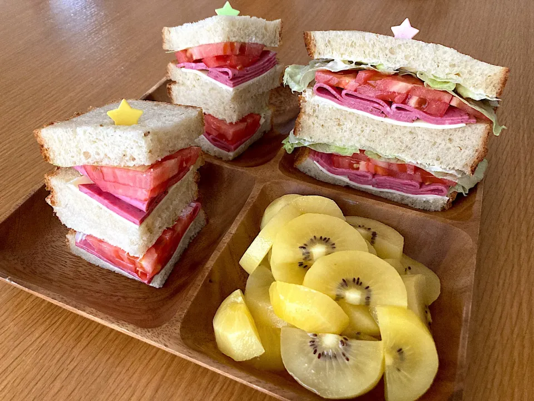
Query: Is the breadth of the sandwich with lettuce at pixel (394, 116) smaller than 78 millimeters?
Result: no
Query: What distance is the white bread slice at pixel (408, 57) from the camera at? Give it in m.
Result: 0.297 meters
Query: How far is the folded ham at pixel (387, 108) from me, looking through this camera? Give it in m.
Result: 0.312 meters
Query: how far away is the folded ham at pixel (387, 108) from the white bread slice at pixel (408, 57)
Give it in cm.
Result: 3.0 centimeters
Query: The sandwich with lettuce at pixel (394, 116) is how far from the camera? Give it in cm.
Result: 31.4 centimeters
